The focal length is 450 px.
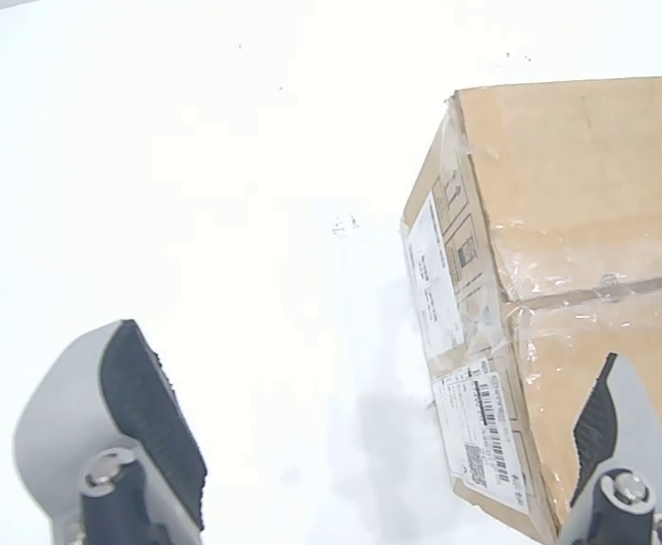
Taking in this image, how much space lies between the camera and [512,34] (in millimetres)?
464

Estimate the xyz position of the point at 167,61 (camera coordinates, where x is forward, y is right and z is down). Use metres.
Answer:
(0.431, -0.142, -0.183)

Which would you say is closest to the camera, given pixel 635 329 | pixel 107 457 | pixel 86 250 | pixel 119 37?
pixel 107 457

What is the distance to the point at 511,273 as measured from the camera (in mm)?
219

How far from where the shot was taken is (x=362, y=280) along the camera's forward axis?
0.383m

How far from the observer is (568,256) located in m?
0.223

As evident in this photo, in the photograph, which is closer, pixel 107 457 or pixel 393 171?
pixel 107 457

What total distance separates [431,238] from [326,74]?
0.700 feet

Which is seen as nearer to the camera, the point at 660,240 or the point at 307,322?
the point at 660,240

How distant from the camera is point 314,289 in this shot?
1.243 feet

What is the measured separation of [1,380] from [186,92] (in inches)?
10.94

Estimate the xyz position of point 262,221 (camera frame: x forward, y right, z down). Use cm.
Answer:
(39.5, -5.7, -4.2)

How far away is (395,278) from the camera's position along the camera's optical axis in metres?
0.385

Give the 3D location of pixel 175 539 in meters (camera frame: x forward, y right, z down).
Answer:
(0.078, -0.029, 0.048)

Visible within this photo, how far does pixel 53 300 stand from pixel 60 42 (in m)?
0.229

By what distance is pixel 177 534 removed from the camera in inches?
3.14

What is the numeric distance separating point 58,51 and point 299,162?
230 mm

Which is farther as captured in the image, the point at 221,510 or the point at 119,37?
the point at 119,37

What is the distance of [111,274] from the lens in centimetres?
37.6

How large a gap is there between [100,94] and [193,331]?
22.2 cm

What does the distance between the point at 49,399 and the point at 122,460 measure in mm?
20

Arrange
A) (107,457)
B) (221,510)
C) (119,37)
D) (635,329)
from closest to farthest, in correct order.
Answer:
(107,457) < (635,329) < (221,510) < (119,37)

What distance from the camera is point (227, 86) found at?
1.404 feet
